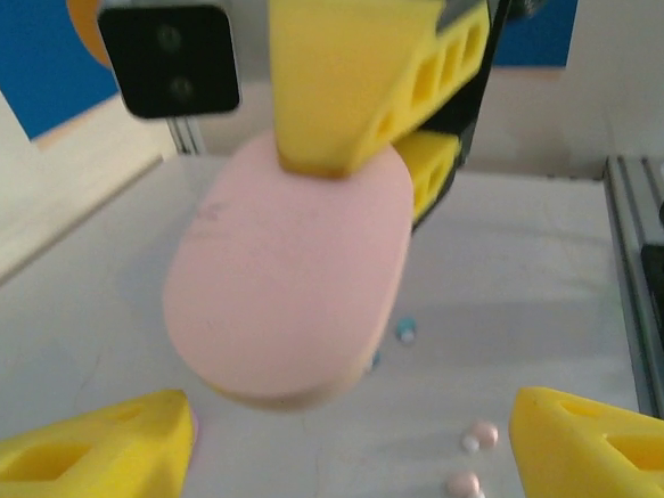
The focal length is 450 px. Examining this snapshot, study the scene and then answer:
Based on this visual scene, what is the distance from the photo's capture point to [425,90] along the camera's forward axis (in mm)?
94

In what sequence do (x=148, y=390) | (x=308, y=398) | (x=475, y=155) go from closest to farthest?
(x=308, y=398) < (x=148, y=390) < (x=475, y=155)

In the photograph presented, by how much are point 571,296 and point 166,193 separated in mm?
589

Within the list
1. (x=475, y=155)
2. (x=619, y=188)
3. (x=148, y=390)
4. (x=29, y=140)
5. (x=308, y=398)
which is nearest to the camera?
(x=308, y=398)

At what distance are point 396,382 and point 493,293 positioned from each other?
145 mm

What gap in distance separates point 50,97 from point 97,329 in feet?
1.182

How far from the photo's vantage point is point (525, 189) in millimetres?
592

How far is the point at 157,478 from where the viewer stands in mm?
75

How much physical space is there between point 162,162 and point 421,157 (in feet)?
2.545

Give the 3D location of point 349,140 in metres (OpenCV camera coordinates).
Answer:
(0.003, -0.020, 0.081)

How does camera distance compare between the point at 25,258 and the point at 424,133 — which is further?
the point at 25,258

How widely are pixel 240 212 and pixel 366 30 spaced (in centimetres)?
4.0

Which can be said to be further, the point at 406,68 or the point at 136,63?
the point at 136,63

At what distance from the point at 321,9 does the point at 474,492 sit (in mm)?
325

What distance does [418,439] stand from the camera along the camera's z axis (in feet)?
1.130

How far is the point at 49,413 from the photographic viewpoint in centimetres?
41.2

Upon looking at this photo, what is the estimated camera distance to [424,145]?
5.19 inches

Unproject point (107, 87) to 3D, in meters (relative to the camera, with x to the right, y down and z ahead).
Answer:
(-0.358, -0.258, 0.715)

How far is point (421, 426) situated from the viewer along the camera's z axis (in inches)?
13.87

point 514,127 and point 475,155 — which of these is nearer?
point 514,127

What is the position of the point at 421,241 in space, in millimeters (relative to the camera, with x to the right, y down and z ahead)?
(108, -10, 535)

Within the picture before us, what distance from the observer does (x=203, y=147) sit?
88.8 cm

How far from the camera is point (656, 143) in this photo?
60.0 centimetres
